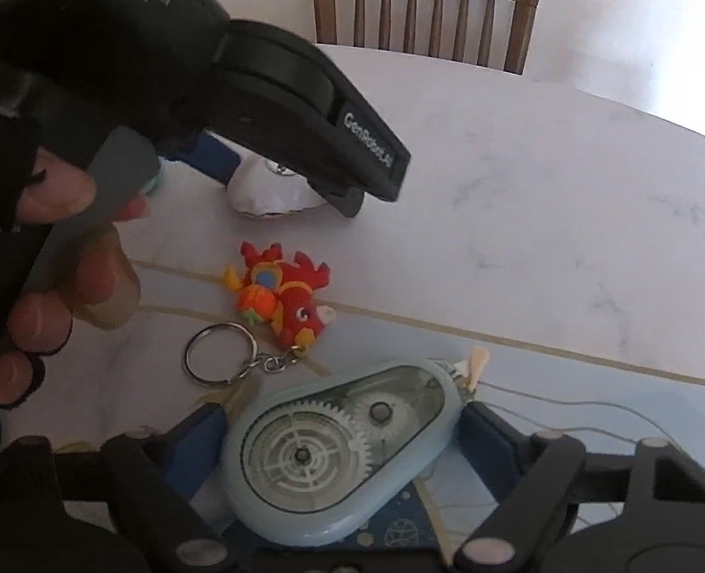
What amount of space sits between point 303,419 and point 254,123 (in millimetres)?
81

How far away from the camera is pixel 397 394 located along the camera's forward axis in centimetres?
14.1

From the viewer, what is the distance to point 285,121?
11.4cm

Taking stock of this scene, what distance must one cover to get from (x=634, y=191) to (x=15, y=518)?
0.325 meters

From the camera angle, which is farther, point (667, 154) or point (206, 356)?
point (667, 154)

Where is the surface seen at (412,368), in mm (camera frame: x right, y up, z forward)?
(18, -25, 148)

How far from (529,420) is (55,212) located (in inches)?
6.28

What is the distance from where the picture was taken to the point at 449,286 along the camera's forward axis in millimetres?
208

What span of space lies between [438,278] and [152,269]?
0.429 feet

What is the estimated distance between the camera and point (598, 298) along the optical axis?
204mm

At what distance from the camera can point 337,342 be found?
0.614 feet

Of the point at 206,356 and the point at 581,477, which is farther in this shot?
the point at 206,356

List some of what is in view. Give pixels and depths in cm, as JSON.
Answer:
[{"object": "rigid dispenser", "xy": [337, 453], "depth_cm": 12.8}]

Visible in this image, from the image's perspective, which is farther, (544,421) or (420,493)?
(544,421)

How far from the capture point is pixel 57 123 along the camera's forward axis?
85mm

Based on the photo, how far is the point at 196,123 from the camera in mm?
120

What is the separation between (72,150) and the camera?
9.4cm

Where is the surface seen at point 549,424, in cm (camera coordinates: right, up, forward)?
(7.1, -4.9, 16.2)
